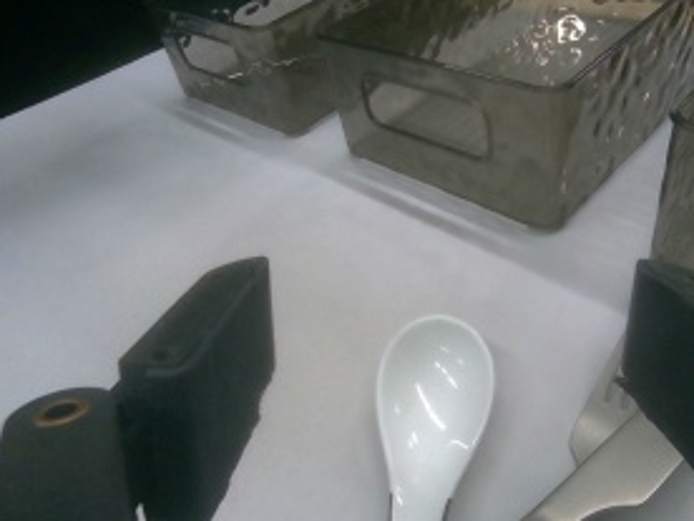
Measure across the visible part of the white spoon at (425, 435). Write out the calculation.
Actual size ≈ 3.6 cm
Edge pixels: (380, 435), (481, 435)
Apparent size = 481 - 380 = 101 px
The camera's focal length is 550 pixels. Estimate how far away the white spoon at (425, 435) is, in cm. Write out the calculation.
Depth = focal length * actual size / apparent size = 550 * 3.6 / 101 = 19.6 cm
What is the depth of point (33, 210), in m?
0.36
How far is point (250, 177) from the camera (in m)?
0.35
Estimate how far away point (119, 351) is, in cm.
25.3
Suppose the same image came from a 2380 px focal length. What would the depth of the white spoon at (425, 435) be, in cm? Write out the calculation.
Depth = focal length * actual size / apparent size = 2380 * 3.6 / 101 = 84.8 cm
